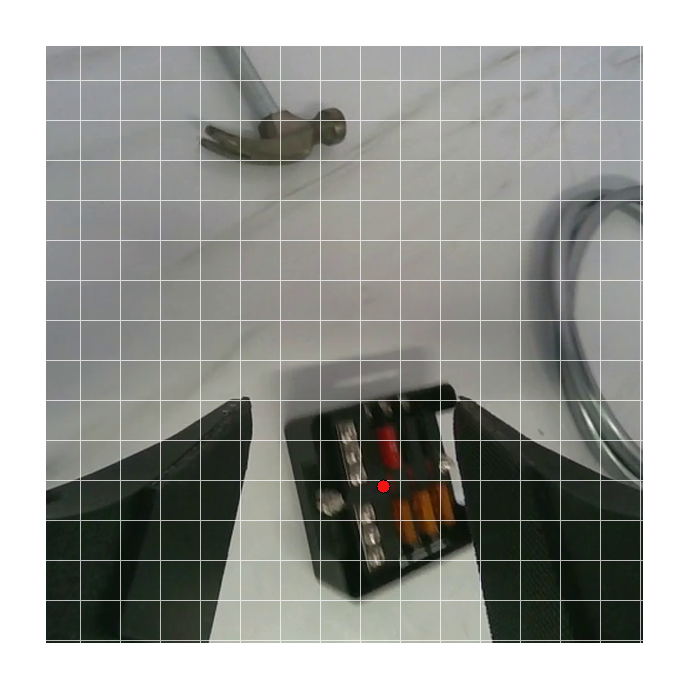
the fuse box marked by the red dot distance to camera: 0.238 m
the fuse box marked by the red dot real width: 0.081 m
